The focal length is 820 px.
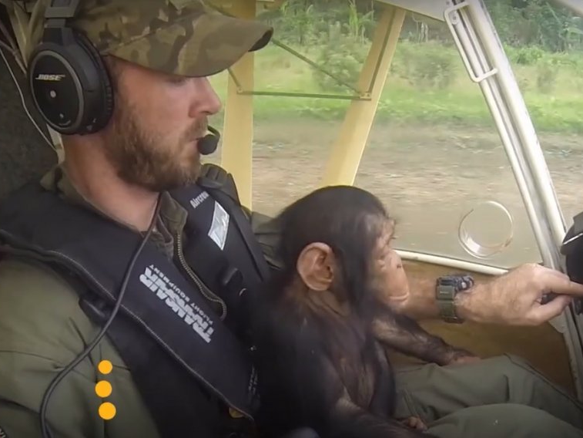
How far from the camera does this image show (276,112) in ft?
4.24

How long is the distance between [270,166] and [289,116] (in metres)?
0.09

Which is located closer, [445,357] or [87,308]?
[87,308]

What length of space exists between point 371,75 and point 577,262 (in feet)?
1.37

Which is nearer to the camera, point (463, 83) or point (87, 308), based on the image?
point (87, 308)

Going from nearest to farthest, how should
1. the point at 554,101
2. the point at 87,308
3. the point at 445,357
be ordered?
the point at 87,308
the point at 554,101
the point at 445,357

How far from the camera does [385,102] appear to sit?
4.27ft

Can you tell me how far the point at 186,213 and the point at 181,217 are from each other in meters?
0.02

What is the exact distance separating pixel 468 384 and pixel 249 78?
612 mm

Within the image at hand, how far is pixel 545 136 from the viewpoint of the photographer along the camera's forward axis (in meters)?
1.22

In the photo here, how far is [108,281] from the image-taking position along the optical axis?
1.02 m

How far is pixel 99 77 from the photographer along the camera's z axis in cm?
98

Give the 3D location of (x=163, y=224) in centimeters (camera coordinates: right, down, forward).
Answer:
(-19, 1, 120)

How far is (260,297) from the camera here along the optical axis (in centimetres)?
124

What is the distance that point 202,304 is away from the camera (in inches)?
44.6

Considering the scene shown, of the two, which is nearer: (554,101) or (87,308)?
(87,308)

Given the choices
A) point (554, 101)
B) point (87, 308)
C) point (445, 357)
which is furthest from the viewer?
point (445, 357)

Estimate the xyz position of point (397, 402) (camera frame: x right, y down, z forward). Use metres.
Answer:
(0.17, 0.30, 1.34)

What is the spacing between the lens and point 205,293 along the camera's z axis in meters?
1.19

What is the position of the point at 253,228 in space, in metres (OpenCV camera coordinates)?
(-0.06, 0.02, 1.37)

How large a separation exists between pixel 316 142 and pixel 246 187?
0.17 m

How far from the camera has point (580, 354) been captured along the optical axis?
128 centimetres

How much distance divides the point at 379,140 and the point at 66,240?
20.9 inches
